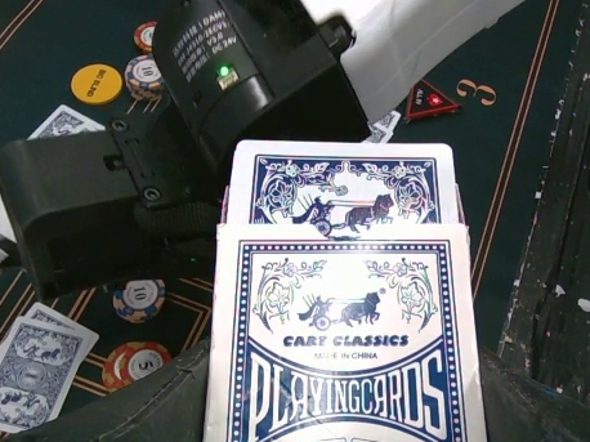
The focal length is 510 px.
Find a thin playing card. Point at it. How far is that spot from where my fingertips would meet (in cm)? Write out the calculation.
Where the fingertips would meet: pixel (344, 350), depth ≈ 14.9 cm
Thin playing card: pixel (27, 384), depth ≈ 39.5 cm
Ahead = object depth − fingertip depth = 39.5 − 14.9 = 24.6 cm
Right of the fingertips ≈ -25.4 cm
Down from the fingertips ≈ 5.8 cm
Total distance = √(ahead² + right² + down²) = √(24.6² + (-25.4)² + 5.8²) = 35.8 cm
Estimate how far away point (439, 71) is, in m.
0.56
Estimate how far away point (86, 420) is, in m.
0.08
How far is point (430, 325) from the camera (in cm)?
12.3
